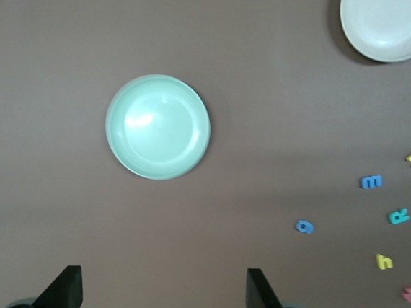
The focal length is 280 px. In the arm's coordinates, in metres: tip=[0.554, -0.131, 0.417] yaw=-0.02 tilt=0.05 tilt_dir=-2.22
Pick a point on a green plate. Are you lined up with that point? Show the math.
Green plate: pixel (157, 126)
Spot straight below the gripper: (183, 180)
Error right in the image ≈ -0.050 m
Error up in the image ≈ 0.111 m
Image right, in the arm's axes = (cos(yaw), sin(yaw)) = (cos(-0.02), sin(-0.02)) = (1.000, -0.020)
Image up, in the arm's axes = (-sin(yaw), cos(yaw)) = (0.020, 1.000)
Move = error right · image right + error up · image up = -0.050 · (1.000, -0.020) + 0.111 · (0.020, 1.000) = (-0.048, 0.112) m
New position = tip + move = (0.554, -0.131) + (-0.048, 0.112) = (0.506, -0.019) m
Distance to move = √((-0.048)² + 0.112²) = 0.122 m
Lined up (within 0.02 m)? 0.122 ≥ 0.02, so no
